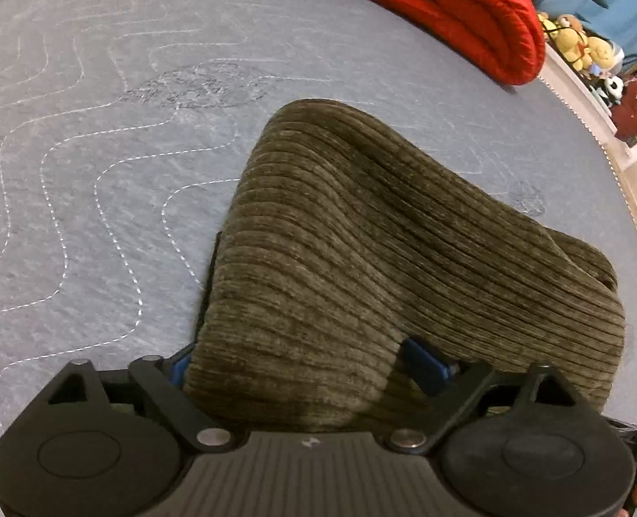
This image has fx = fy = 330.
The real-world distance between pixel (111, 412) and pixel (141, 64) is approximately 0.356m.
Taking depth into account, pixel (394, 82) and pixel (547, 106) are 0.809m apart.
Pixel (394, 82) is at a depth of 0.448m.
